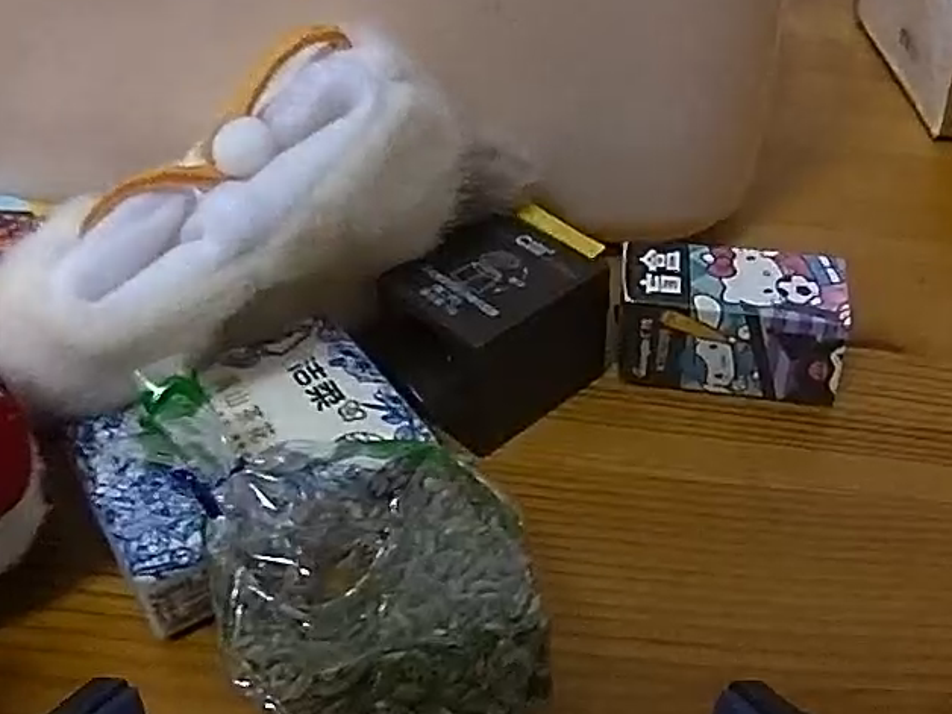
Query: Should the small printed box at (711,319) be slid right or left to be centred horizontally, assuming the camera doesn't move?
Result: left
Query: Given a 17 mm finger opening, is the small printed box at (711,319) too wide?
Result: Yep.
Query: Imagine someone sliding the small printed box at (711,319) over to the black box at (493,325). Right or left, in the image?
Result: left
